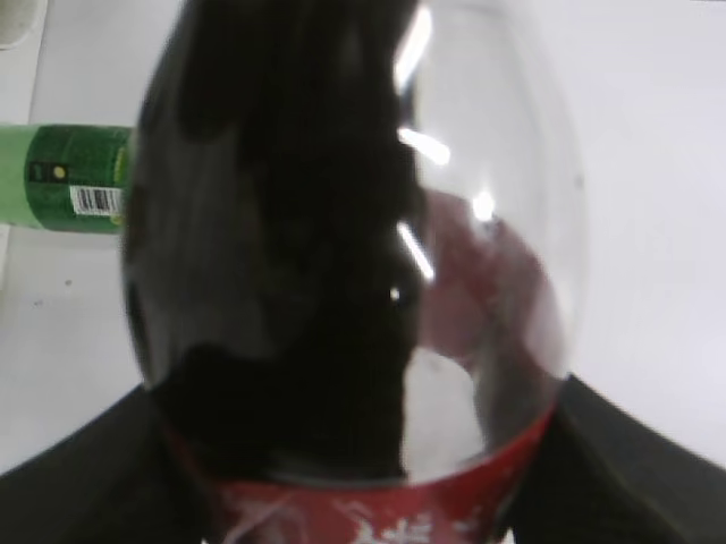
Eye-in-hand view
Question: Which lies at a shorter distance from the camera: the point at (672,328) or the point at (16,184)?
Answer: point at (16,184)

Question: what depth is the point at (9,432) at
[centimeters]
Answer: 38.8

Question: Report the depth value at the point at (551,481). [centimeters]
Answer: 8.3

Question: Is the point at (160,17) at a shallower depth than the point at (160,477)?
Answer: No.

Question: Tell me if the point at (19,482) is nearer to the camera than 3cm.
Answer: No.

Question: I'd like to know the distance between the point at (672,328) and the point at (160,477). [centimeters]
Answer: 38.9

